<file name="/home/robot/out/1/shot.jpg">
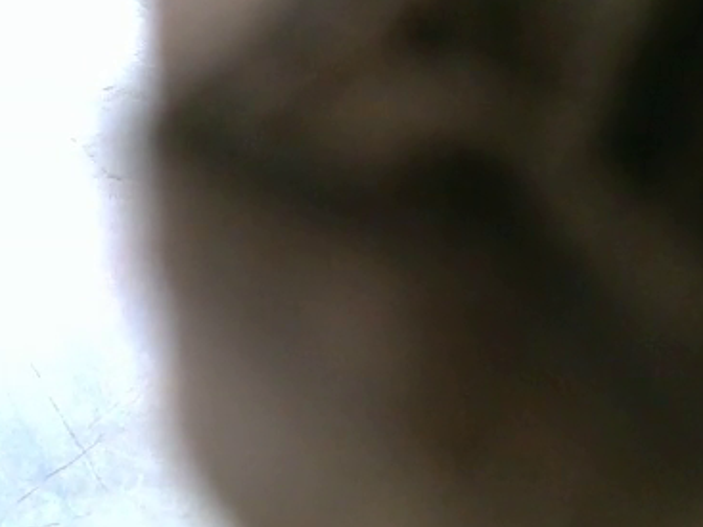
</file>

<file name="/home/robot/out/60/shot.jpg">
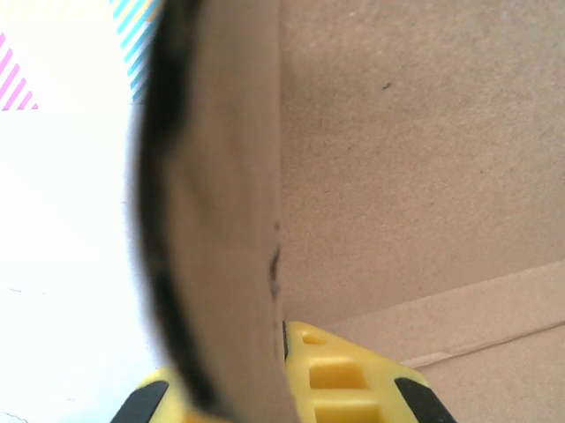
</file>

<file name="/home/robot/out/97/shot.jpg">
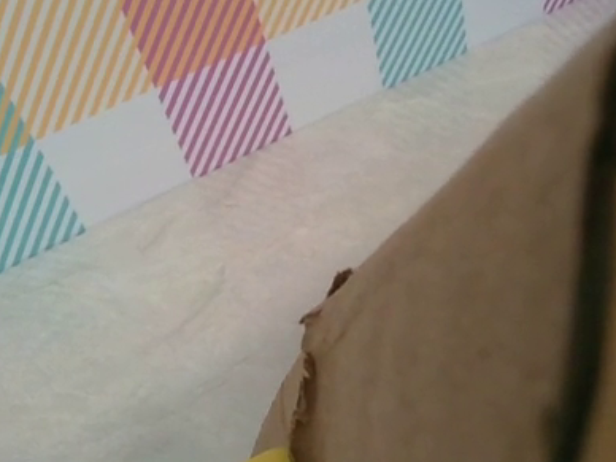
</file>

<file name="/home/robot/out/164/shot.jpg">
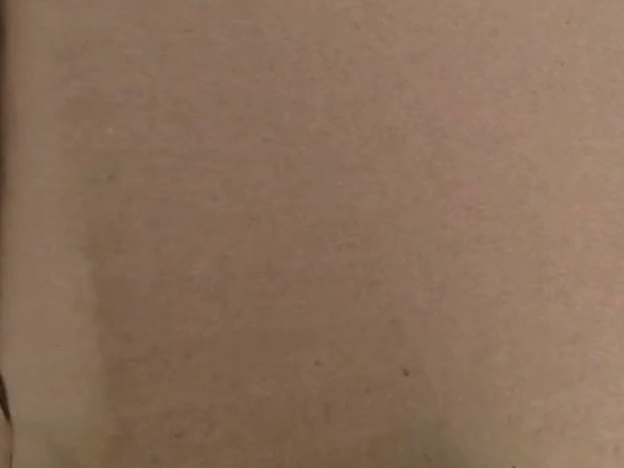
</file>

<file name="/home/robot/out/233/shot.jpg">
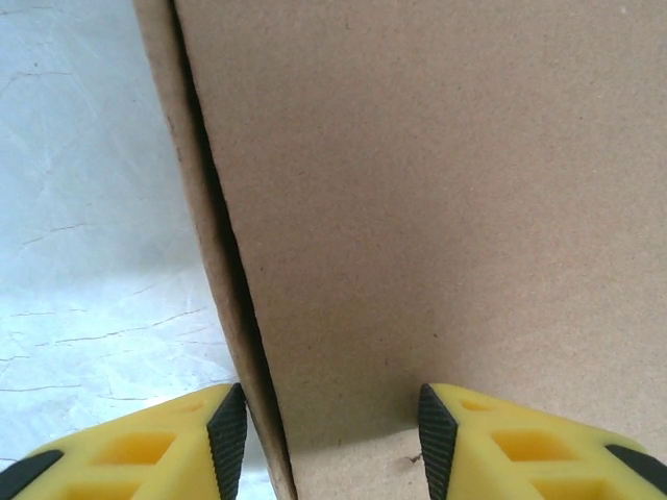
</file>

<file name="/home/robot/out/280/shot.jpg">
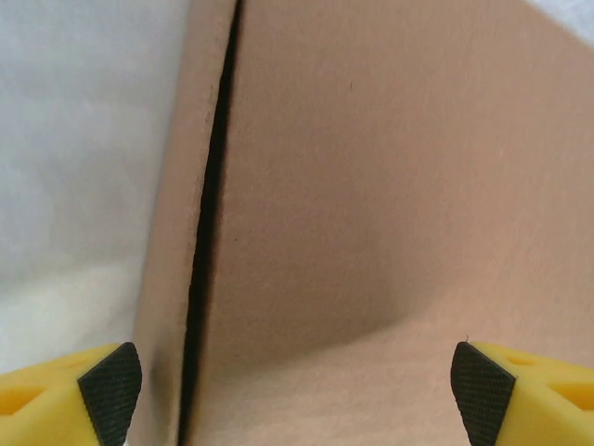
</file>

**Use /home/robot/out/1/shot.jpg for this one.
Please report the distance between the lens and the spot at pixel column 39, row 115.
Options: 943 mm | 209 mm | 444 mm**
209 mm

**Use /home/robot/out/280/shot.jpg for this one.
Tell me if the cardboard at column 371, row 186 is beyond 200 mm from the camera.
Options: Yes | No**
No

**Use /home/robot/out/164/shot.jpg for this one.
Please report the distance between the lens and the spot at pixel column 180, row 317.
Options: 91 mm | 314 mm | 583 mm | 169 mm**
91 mm

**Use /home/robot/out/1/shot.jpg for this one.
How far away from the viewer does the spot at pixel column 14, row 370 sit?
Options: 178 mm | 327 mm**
178 mm

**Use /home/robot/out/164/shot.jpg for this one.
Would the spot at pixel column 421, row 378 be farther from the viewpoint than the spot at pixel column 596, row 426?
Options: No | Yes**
No

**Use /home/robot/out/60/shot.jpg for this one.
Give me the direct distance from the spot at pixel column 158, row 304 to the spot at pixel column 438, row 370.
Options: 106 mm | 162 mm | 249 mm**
162 mm

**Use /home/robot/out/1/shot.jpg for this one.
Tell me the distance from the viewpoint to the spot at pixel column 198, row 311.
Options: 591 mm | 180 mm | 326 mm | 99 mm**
180 mm

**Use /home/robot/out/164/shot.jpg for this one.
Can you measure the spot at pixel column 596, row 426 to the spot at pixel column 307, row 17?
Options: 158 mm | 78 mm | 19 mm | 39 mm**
78 mm

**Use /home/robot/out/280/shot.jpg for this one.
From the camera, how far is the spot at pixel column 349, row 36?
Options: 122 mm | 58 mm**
122 mm

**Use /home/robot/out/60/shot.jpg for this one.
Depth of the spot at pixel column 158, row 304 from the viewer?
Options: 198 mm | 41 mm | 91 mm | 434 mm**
198 mm

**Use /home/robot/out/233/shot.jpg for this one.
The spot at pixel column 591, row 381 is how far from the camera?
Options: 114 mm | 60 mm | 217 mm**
114 mm

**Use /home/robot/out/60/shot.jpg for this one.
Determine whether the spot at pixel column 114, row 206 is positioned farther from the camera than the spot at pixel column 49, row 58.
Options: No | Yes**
No

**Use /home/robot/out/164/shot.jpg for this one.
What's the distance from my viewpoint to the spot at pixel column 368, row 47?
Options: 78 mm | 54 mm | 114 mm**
114 mm

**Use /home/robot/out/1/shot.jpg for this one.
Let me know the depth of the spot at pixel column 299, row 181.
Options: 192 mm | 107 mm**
192 mm

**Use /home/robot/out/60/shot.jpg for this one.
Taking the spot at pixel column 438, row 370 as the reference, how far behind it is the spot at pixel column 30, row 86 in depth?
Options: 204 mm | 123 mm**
123 mm

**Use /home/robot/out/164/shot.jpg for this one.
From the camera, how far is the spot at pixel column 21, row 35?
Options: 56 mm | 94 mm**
94 mm

